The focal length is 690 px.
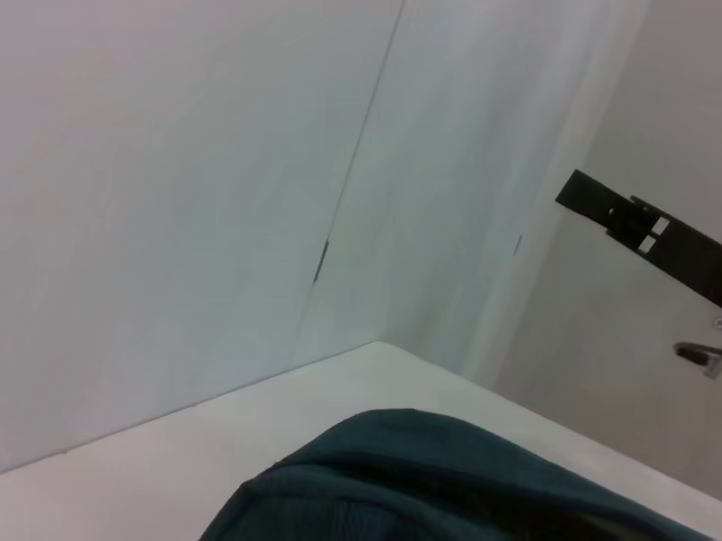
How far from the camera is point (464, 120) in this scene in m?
0.81

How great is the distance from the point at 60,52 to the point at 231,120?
0.14 m

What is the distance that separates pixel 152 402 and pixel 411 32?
39.0cm

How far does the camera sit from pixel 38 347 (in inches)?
15.87

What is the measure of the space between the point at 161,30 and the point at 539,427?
63.0cm

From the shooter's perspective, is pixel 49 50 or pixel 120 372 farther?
pixel 120 372

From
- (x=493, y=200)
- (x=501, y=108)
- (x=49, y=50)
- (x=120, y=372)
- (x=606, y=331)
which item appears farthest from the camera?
(x=606, y=331)

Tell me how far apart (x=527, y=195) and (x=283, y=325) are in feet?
2.26

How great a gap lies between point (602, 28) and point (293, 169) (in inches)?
33.58

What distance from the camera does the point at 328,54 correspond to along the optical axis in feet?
1.74

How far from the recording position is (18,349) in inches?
15.37

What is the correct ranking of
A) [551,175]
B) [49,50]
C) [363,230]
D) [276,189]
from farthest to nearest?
[551,175] → [363,230] → [276,189] → [49,50]

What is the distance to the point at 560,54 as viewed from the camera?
3.375 ft

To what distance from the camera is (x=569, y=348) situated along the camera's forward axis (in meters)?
1.55

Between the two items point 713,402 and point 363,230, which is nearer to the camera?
point 363,230

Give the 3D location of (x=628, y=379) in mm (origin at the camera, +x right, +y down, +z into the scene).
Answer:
(593, 228, 1493)

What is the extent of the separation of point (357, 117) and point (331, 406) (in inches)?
10.81

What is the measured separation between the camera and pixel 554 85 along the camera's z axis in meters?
1.07

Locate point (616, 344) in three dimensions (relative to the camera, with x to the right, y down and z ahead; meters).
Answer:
(0.570, 0.154, 1.502)

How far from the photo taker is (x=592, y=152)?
4.971 feet

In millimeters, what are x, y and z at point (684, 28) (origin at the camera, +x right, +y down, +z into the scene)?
(676, -502, 1418)

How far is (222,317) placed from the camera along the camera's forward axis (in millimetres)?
553

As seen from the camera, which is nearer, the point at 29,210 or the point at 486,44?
the point at 29,210
